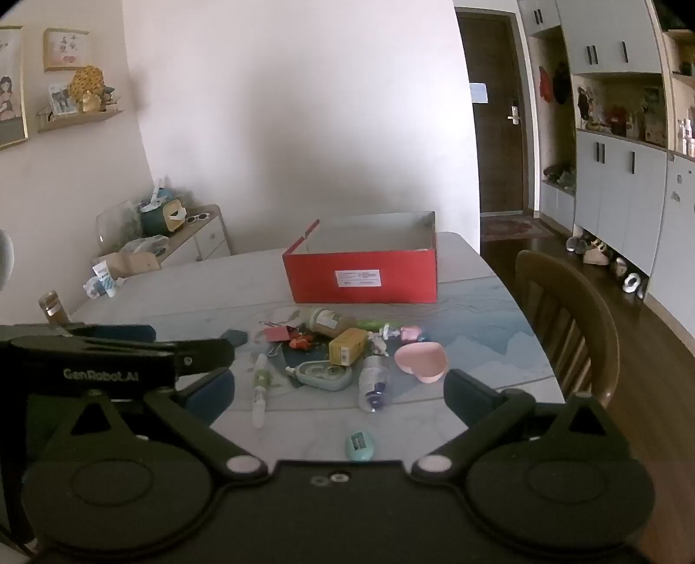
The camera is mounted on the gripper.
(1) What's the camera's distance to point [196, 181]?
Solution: 1403 millimeters.
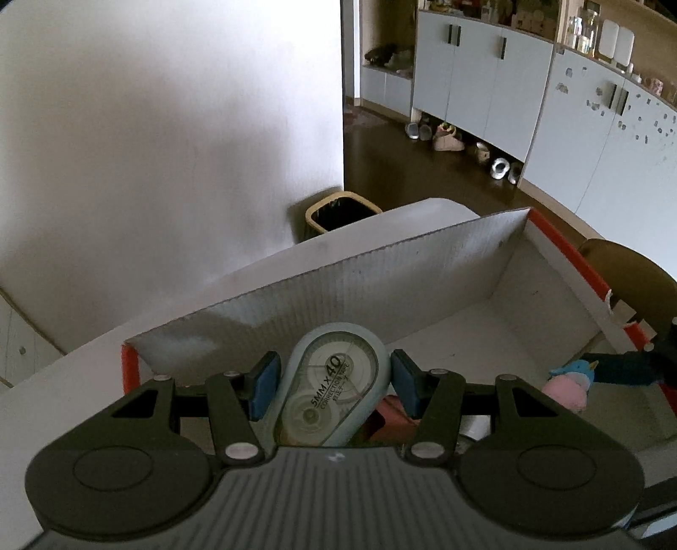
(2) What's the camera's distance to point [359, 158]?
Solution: 1856 millimeters.
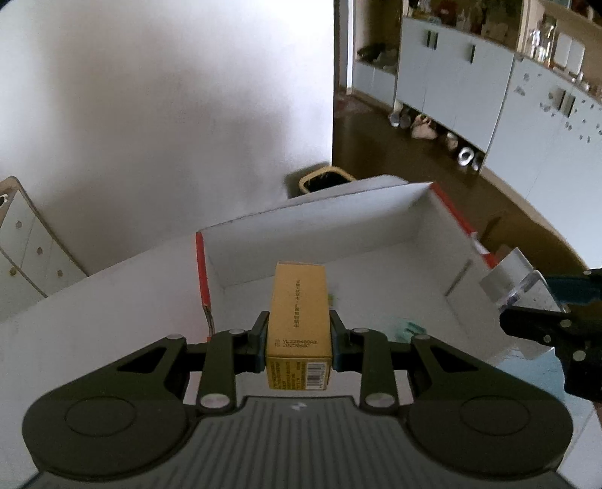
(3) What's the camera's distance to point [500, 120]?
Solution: 1282 millimeters.
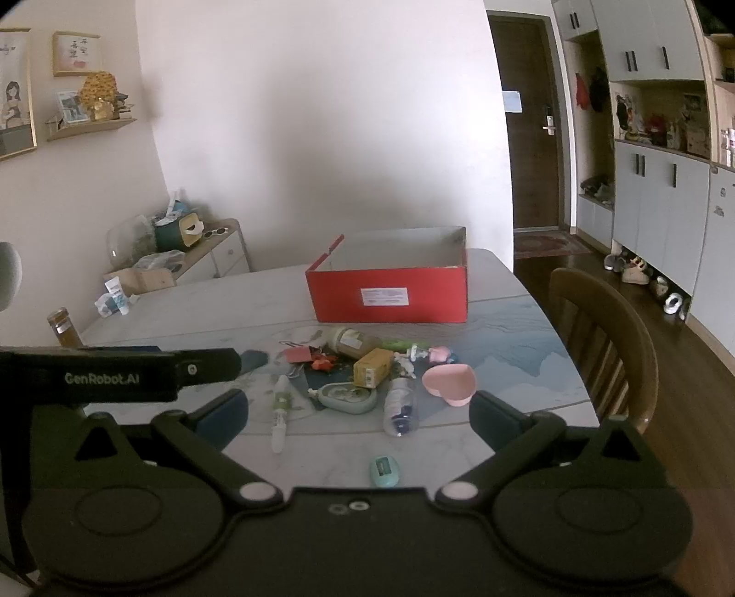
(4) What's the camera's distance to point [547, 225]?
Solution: 2819 millimeters.
